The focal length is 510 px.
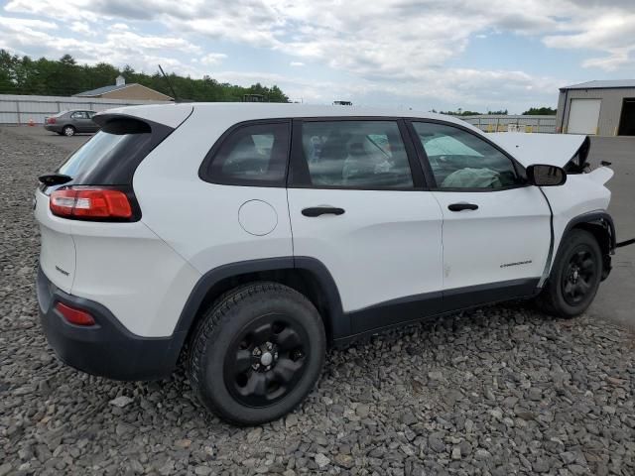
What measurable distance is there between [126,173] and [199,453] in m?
1.44

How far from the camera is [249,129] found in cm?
271

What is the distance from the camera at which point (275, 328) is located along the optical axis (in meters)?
2.70

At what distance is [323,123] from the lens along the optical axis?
300 cm

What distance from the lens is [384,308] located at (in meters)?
3.09

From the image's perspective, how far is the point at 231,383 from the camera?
2.59 metres

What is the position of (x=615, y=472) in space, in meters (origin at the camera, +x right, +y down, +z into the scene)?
(1.45, 1.14, 2.46)

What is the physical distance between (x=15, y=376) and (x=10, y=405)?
1.19 ft

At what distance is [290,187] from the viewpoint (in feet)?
8.92

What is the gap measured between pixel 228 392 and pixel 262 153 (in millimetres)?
1266

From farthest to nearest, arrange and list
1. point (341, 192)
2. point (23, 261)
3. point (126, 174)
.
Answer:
point (23, 261)
point (341, 192)
point (126, 174)

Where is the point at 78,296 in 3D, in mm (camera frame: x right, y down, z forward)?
(-1111, 270, 2355)

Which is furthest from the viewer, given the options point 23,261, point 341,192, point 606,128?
point 606,128

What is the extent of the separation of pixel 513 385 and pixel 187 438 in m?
2.02

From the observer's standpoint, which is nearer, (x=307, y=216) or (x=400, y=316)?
(x=307, y=216)

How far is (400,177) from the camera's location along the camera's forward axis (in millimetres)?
3145

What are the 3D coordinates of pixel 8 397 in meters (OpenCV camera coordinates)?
(-1.84, 0.95, 3.01)

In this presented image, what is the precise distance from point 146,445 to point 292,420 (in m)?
0.78

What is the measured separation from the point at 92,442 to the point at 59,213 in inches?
47.3

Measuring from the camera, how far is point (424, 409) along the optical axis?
296 cm

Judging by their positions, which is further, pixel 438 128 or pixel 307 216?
pixel 438 128

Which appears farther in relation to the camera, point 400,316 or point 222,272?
point 400,316

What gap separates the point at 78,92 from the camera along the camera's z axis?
2793 inches
